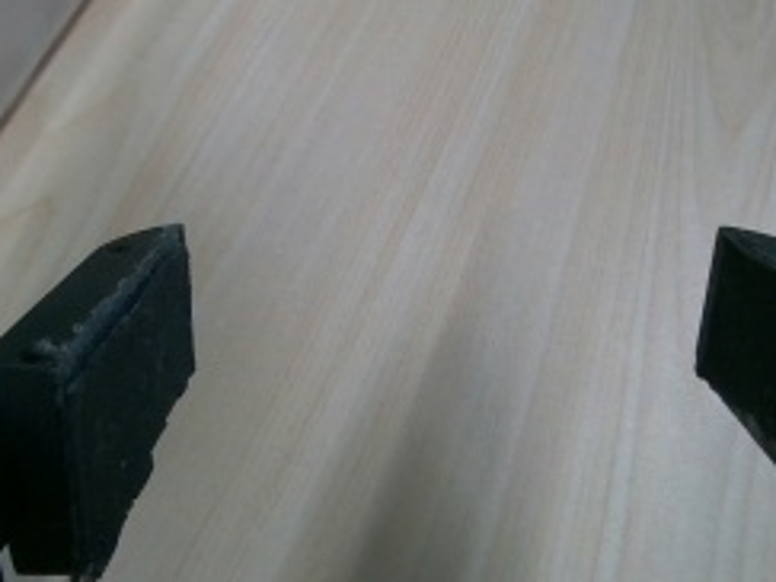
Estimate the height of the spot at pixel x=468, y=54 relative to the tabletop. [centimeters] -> Its height is 0.0 cm.
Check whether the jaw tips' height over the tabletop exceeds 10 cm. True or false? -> False
